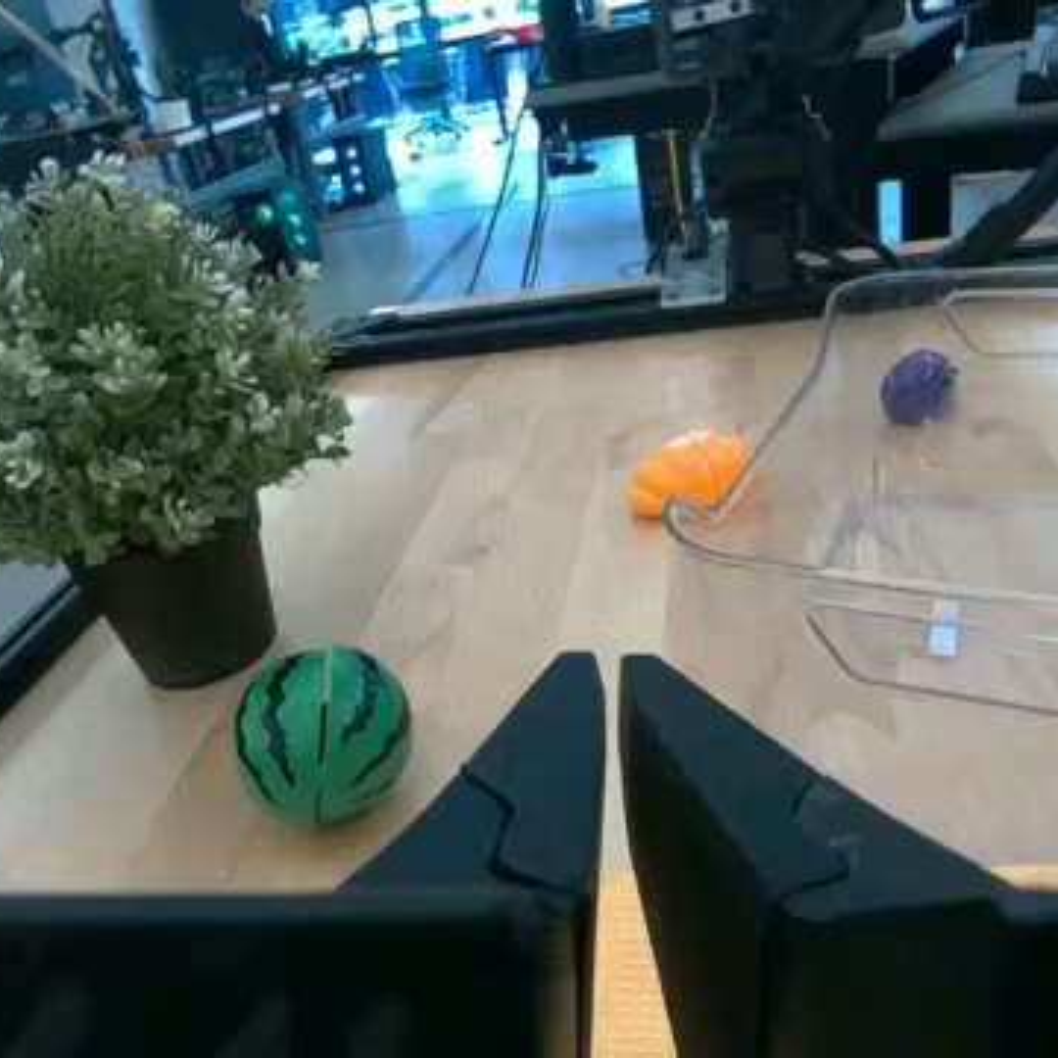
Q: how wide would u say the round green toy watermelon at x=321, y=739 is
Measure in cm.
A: About 5.8 cm
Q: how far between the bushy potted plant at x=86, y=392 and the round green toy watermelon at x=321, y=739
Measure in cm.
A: About 14.3 cm
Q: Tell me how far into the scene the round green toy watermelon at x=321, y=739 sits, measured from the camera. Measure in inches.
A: About 12.3 in
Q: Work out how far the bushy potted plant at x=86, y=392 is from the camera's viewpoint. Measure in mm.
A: About 324 mm
